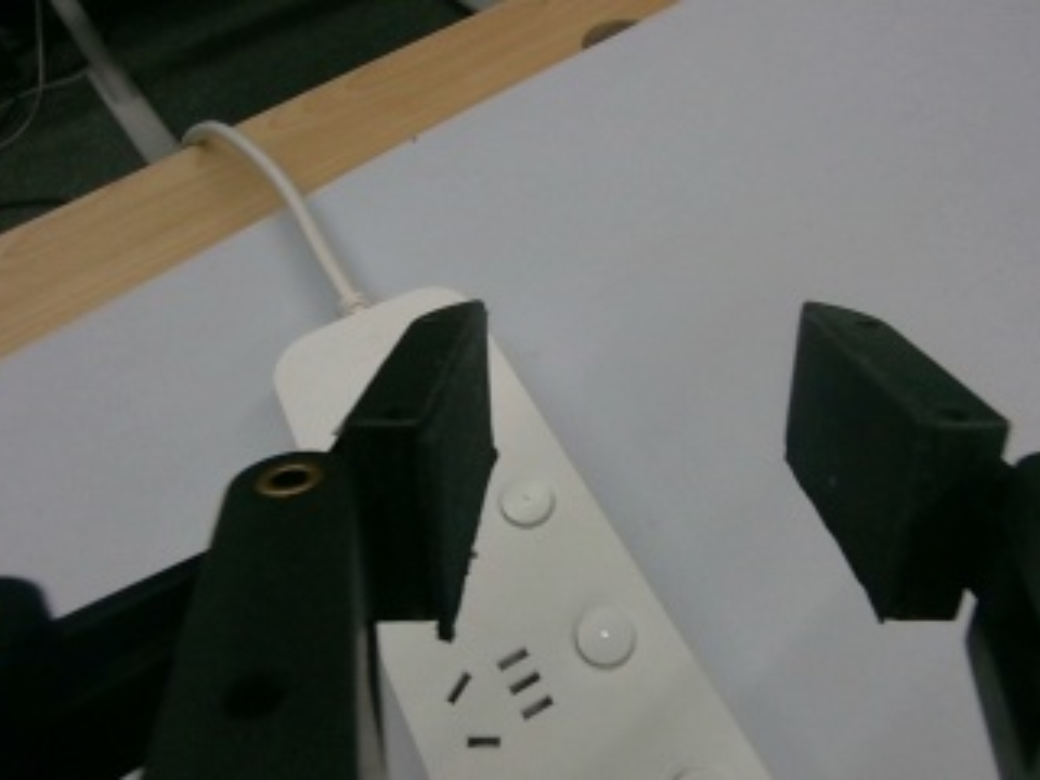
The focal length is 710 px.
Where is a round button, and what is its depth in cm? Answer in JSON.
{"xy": [602, 625], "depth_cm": 17.3}
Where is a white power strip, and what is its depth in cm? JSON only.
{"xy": [563, 693], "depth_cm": 16.7}
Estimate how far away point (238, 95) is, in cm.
148.7
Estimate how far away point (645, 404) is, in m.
0.25
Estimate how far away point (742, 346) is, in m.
0.27
